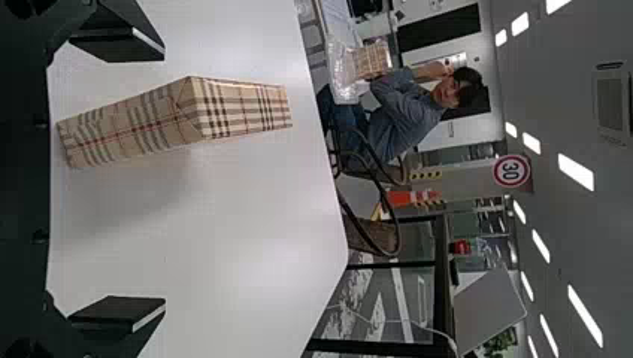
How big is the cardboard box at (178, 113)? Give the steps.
True span ≈ 14.1 cm
Edge pixels: (62, 137), (286, 92)
Span in the image = sqrt((286 - 62)^2 + (137 - 92)^2) = 228 px
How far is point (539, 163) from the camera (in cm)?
617.7
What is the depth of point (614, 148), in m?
3.484
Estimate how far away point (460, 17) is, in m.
8.530
